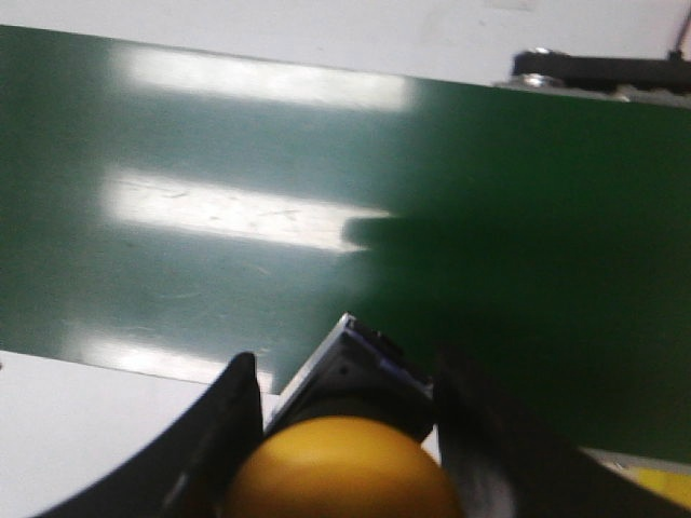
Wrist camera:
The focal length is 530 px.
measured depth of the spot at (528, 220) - 22cm.
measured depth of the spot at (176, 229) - 24cm.
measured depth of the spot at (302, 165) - 23cm.
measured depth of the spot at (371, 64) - 30cm.
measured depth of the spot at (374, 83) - 23cm.
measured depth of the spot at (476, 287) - 23cm.
